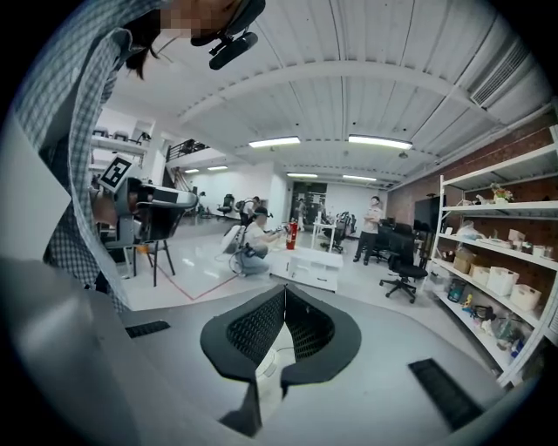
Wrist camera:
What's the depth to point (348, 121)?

202.1 cm

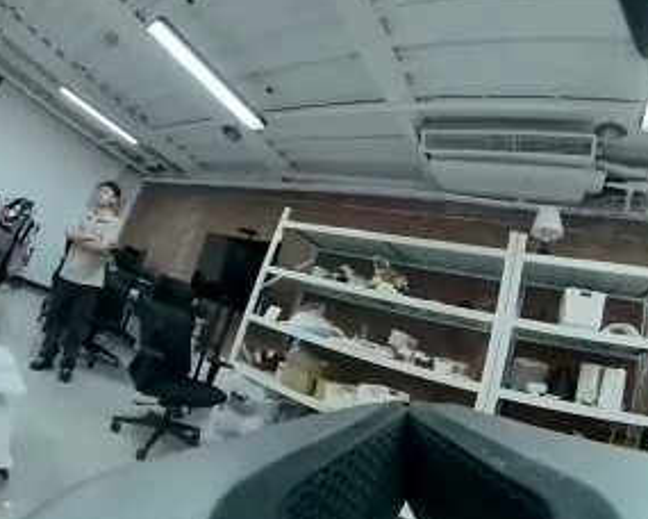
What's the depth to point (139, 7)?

236.6 cm

